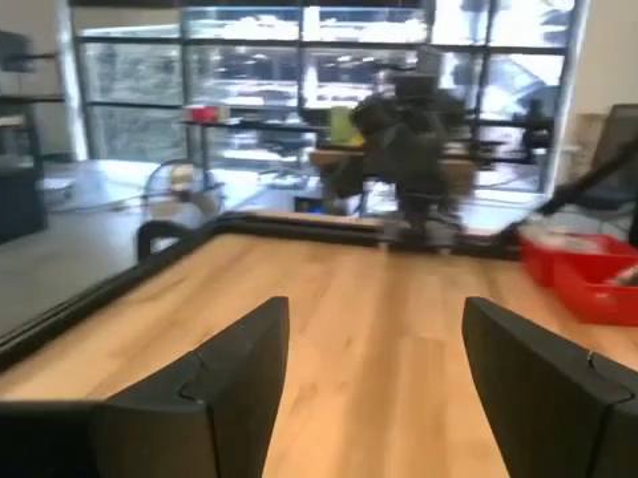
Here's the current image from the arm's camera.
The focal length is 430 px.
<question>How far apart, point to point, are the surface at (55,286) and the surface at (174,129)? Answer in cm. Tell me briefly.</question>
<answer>The estimated distance from the surface at (174,129) to the surface at (55,286) is 233.9cm.</answer>
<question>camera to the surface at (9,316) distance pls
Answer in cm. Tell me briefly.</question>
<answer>In this image, the depth of the surface at (9,316) is roughly 230.3cm.</answer>
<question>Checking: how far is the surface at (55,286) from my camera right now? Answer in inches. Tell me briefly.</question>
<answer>In camera coordinates, the surface at (55,286) has a depth of 105.0in.</answer>
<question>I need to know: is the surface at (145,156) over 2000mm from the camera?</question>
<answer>yes</answer>
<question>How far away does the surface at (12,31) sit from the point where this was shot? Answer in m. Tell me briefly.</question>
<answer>The surface at (12,31) lies at roughly 3.790m from the camera.</answer>
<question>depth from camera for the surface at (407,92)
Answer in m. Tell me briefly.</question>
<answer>The z-distance from the camera to the surface at (407,92) is 0.602m.</answer>
